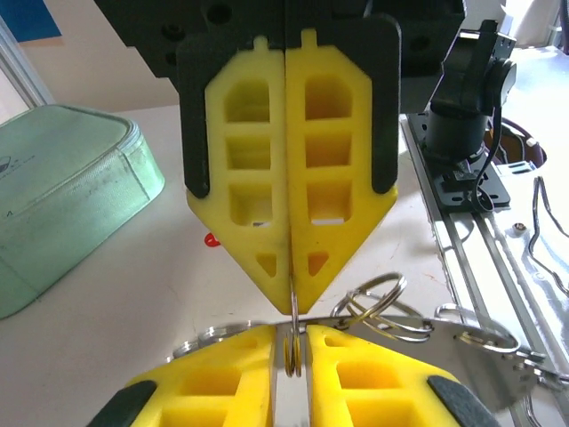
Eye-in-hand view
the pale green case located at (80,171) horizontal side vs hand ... left
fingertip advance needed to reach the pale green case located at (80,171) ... 0.280 meters
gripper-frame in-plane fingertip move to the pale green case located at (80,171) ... 0.221 meters left / 0.048 meters down
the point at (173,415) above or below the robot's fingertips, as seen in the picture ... below
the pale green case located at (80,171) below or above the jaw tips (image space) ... above
